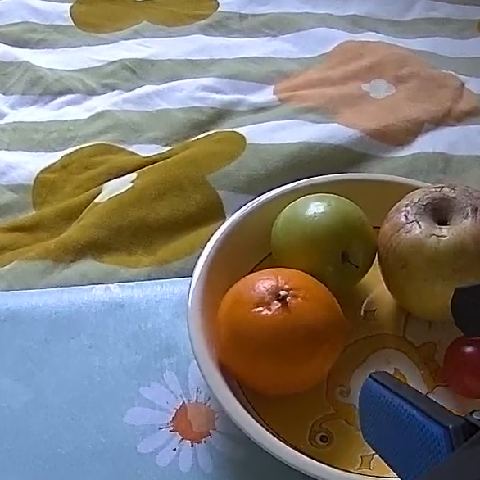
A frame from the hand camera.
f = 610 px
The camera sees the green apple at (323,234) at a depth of 30.4 centimeters.
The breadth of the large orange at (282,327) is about 5.9 centimeters.
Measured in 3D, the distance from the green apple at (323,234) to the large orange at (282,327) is 6.5 centimeters.
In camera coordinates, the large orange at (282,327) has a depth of 26.2 centimeters.
